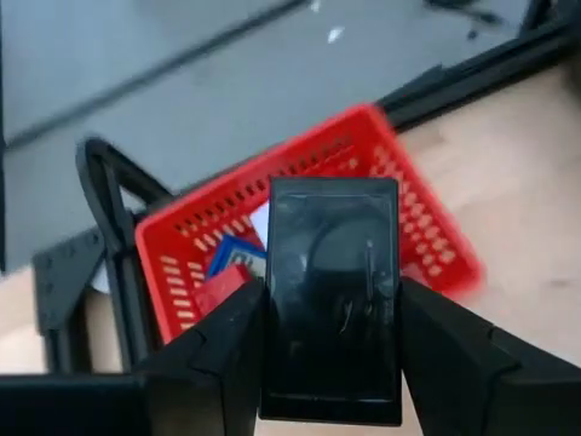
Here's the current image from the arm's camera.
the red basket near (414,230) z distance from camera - 19 centimetres
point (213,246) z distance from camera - 25 centimetres
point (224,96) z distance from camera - 130 centimetres
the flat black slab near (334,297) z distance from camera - 9 centimetres
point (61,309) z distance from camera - 25 centimetres
